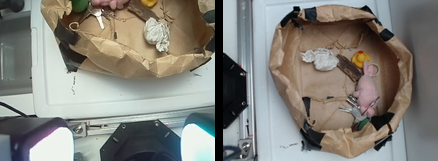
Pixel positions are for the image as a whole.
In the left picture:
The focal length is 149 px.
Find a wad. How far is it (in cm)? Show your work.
Location: (157, 33)
Endpoints: (156, 21), (156, 49)
Span in pixels = 49 - 21 = 28 px
Physical span ≈ 5.2 cm
Depth = focal length * physical span / span in pixels = 149 * 5.2 / 28 = 27.7 cm
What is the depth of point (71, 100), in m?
0.28
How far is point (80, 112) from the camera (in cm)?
28.0
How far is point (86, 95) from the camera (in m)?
0.28
